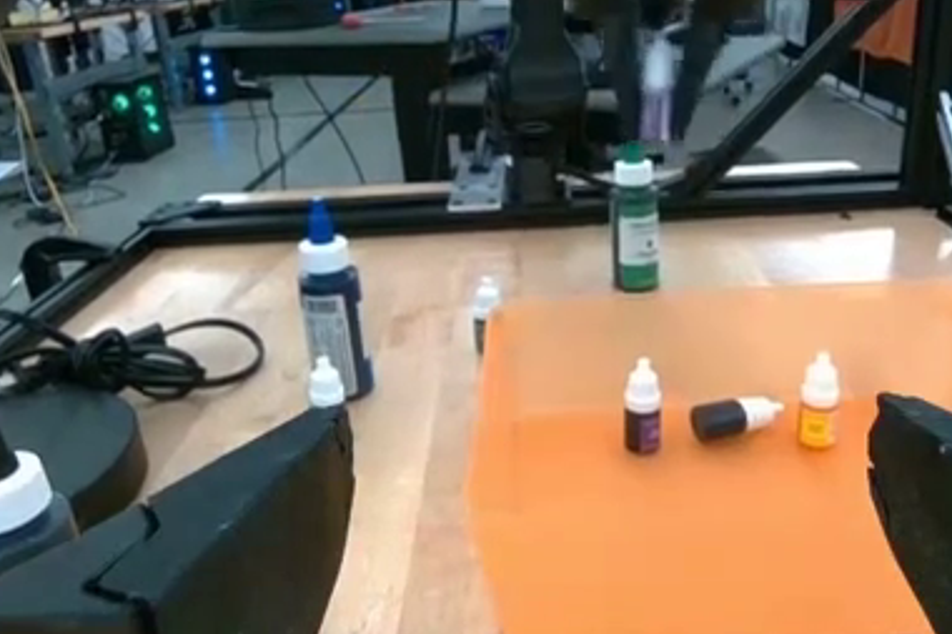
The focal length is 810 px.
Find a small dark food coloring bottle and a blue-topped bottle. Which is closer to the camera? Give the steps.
Small dark food coloring bottle: pixel (8, 509), depth ~ 24.4 cm
Blue-topped bottle: pixel (331, 284), depth ~ 45.2 cm
Depths: 24.4 < 45.2
Answer: small dark food coloring bottle
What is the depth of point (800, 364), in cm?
43.1
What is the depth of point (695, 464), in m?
0.40
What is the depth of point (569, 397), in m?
0.44
